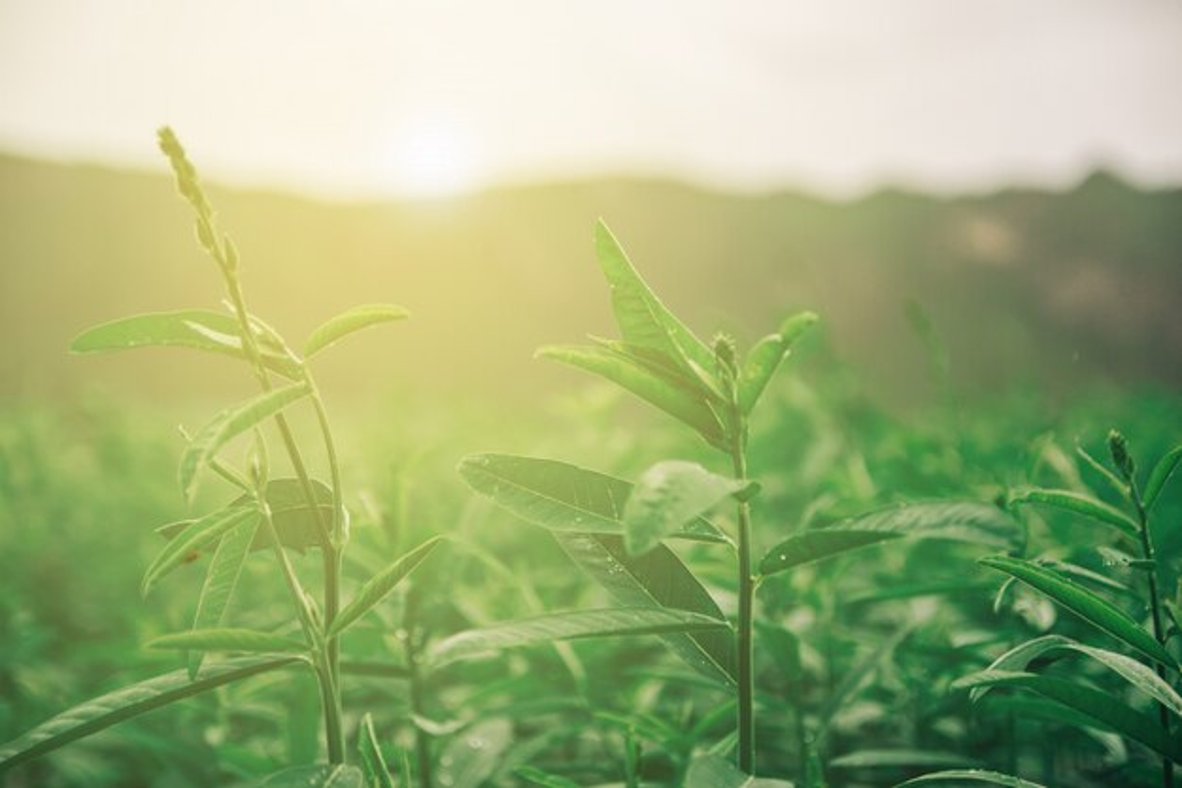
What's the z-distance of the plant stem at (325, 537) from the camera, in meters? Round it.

0.49

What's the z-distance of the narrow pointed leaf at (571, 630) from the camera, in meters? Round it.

0.46

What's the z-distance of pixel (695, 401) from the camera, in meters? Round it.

0.51

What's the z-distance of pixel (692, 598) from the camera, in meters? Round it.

0.53

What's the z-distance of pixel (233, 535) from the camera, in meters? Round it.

0.50

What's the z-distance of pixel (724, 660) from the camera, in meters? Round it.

0.53

